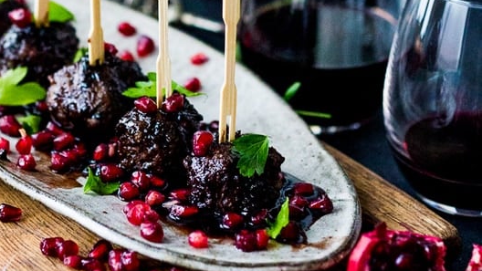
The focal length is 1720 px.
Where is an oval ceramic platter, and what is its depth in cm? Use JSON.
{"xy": [59, 186], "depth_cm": 73.3}
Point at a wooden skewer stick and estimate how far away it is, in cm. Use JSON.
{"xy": [230, 58], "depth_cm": 70.8}
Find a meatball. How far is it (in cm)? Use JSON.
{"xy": [91, 95], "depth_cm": 75.8}
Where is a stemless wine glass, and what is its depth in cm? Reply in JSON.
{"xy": [325, 3], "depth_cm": 78.7}
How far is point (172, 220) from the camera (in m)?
0.707
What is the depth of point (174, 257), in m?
0.678
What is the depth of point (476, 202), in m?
0.733
